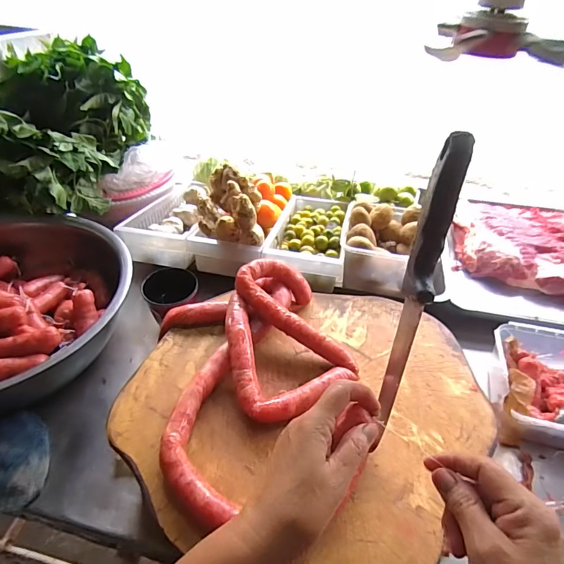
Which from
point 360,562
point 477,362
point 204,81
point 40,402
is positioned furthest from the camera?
point 204,81

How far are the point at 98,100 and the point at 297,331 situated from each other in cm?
58.4

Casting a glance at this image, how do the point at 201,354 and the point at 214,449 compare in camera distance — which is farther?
the point at 201,354

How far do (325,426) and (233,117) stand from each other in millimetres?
2516

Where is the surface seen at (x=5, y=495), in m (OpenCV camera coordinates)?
(-0.317, 0.246, 0.450)

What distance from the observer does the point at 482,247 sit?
0.763m

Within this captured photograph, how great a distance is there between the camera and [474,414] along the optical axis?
1.490ft

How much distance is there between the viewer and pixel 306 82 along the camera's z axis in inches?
103.89

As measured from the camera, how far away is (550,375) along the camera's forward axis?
1.829 ft

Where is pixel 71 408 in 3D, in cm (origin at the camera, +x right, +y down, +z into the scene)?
(-29.2, 17.5, 54.4)

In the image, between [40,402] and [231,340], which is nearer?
[231,340]

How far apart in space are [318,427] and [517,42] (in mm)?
517

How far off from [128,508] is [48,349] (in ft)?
0.711

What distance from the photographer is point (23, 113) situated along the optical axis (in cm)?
70.0

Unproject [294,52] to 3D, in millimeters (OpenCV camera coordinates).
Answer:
(77, -1421, 2431)

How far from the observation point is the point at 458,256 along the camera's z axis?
0.797 metres

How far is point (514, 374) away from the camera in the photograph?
0.518m

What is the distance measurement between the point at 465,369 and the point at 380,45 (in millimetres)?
2592

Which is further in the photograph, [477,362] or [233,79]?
[233,79]

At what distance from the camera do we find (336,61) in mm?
2511

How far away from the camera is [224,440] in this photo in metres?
0.422

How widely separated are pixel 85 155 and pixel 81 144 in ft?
0.070

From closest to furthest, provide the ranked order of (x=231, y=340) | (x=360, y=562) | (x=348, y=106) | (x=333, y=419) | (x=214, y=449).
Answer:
(x=333, y=419) → (x=360, y=562) → (x=214, y=449) → (x=231, y=340) → (x=348, y=106)
